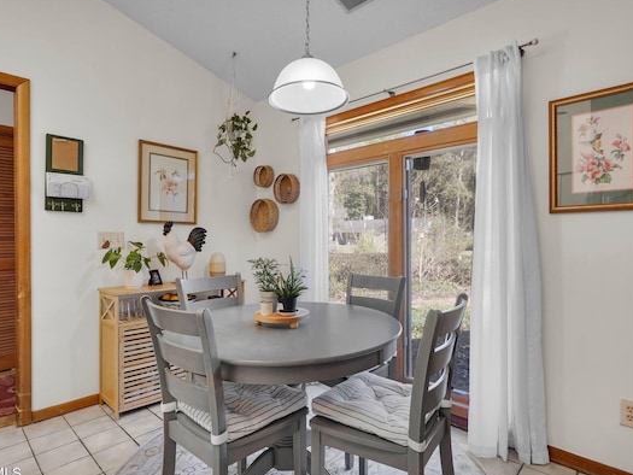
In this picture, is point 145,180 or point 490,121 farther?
point 145,180

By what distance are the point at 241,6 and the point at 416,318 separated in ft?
7.99

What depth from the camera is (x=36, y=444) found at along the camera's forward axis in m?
2.17

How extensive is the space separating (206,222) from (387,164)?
164 cm

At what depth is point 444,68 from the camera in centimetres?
244

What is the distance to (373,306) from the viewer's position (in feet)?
7.59

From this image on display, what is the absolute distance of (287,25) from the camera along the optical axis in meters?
2.67

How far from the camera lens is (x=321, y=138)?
3.11m

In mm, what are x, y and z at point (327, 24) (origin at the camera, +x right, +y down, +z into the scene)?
(71, -1418, 2584)

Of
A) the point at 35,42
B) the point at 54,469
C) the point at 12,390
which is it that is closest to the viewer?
the point at 54,469

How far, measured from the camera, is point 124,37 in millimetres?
2854

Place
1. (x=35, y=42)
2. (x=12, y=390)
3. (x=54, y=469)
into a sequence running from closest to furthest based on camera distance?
1. (x=54, y=469)
2. (x=35, y=42)
3. (x=12, y=390)

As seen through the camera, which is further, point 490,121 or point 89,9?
point 89,9

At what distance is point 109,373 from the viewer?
2614mm

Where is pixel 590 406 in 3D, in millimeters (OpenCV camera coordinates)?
(1358, 841, 1935)

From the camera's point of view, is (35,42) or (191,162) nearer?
(35,42)

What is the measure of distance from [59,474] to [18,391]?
2.64ft

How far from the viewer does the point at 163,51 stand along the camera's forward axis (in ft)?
10.1

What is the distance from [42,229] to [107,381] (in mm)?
1103

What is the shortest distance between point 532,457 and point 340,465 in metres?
1.00

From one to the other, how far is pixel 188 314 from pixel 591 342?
193cm

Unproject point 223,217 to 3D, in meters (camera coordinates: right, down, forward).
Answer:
(-0.85, -0.18, 3.53)

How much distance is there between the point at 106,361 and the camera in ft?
8.67
